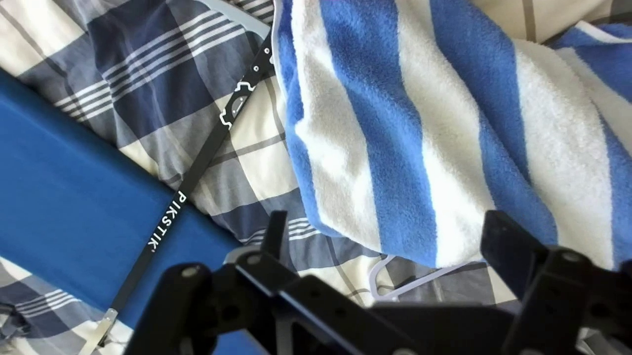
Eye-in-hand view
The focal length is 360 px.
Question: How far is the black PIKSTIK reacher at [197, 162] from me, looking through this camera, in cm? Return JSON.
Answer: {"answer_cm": 53.5}

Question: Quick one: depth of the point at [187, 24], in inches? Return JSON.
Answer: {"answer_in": 17.3}

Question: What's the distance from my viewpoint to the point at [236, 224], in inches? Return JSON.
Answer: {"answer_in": 23.3}

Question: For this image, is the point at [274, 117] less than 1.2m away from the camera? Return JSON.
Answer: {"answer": true}

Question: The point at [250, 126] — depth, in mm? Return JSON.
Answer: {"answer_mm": 505}

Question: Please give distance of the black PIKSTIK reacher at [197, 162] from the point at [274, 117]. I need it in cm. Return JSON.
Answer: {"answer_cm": 14.1}

